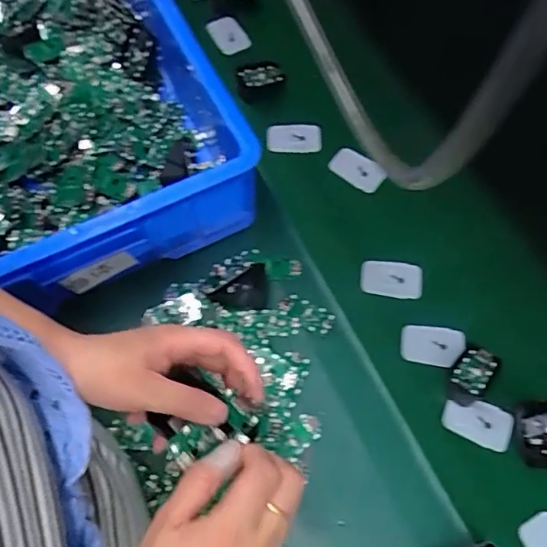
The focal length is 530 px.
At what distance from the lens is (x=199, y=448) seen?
332 millimetres

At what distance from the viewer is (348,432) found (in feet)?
1.863

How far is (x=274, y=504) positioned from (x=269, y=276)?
1.180 ft

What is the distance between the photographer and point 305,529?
0.536 m

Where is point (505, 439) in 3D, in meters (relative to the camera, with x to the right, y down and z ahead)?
(0.250, 0.179, 0.569)

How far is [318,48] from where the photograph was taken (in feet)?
0.941

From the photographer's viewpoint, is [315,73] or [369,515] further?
[315,73]

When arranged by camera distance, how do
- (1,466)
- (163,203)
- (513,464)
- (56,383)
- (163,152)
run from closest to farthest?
1. (1,466)
2. (56,383)
3. (163,203)
4. (513,464)
5. (163,152)

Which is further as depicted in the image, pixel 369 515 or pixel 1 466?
pixel 369 515

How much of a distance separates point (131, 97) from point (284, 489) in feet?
1.863

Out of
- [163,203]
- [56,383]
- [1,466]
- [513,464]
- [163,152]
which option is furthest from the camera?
[163,152]

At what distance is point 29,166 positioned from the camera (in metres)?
0.661

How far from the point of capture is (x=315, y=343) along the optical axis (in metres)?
0.598

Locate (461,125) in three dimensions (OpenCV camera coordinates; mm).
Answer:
(52, -41, 146)

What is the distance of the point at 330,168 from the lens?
0.705m

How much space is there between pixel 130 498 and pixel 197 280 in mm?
265

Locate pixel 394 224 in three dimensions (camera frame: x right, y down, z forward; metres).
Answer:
(0.167, -0.067, 0.728)

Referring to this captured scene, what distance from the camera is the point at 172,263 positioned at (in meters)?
0.627

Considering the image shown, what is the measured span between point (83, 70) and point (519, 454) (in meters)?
0.712

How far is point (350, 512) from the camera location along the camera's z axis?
1.766ft

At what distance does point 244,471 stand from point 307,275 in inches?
14.15

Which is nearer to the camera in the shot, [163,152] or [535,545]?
[535,545]
